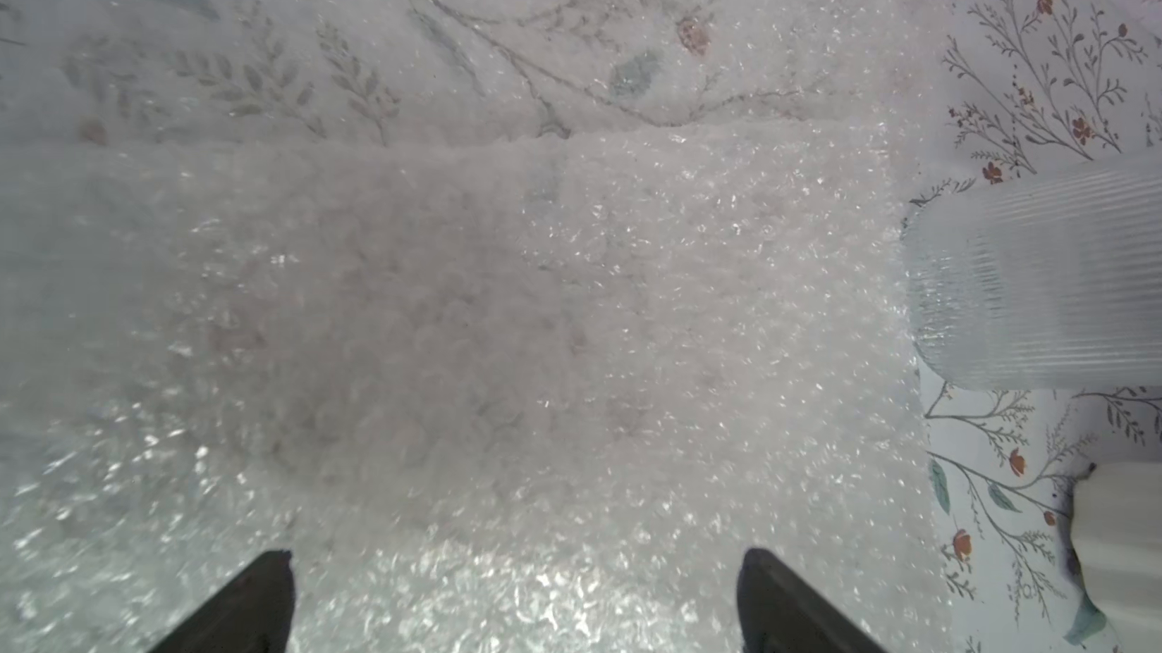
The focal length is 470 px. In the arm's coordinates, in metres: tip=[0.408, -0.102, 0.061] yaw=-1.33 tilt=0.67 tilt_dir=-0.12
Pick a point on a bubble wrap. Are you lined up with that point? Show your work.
Bubble wrap: at (520, 374)
Where the gripper would land if it went straight down: (486, 510)
Error right in the image ≈ 0.010 m
Error up in the image ≈ 0.039 m
Image right, in the arm's axes = (cos(yaw), sin(yaw)) = (cos(-1.33), sin(-1.33)) = (0.238, -0.971)
Image up, in the arm's axes = (-sin(yaw), cos(yaw)) = (0.971, 0.238)
Move = error right × image right + error up × image up = 0.010 × (0.238, -0.971) + 0.039 × (0.971, 0.238) = (0.040, 0.000) m
Target = tip + move = (0.408, -0.102) + (0.040, 0.000) = (0.448, -0.102) m
Length of the move = √(0.040² + 0.000²) = 0.040 m
Lined up (within 0.02 m)? 0.040 ≥ 0.02, so no
